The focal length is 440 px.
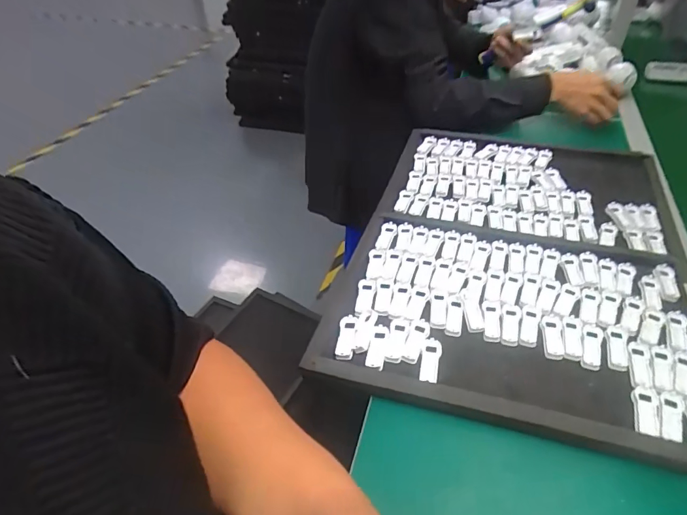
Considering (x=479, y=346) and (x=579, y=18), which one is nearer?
(x=479, y=346)

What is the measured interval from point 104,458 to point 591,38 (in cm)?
125.2

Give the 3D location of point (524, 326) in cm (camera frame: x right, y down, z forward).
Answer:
(21.2, 8.1, 49.7)

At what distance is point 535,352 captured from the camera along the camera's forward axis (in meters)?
0.476

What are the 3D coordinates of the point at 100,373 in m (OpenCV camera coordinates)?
(-0.118, 0.057, 0.230)

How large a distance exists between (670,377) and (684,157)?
825 mm

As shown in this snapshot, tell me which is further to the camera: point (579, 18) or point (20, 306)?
point (579, 18)

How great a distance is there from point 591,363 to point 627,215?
28.8 cm

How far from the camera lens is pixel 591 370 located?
1.484ft

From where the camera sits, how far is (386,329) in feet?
1.687

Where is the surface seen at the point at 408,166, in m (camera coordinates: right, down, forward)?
(0.113, -0.157, 0.754)

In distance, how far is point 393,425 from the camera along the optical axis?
44.6 centimetres

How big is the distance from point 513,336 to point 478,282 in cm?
8.9

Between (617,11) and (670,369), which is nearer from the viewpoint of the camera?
(670,369)

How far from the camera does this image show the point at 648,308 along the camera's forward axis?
1.622 feet

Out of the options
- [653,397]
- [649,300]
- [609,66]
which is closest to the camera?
[653,397]

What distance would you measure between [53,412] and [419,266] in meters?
0.442

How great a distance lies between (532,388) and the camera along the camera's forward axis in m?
0.454

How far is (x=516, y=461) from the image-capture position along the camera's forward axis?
15.74 inches

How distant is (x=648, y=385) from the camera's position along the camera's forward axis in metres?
0.425

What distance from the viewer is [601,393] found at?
1.430 feet

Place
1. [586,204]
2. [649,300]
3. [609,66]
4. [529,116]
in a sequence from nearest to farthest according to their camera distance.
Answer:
[649,300]
[586,204]
[529,116]
[609,66]

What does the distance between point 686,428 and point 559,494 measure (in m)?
0.145
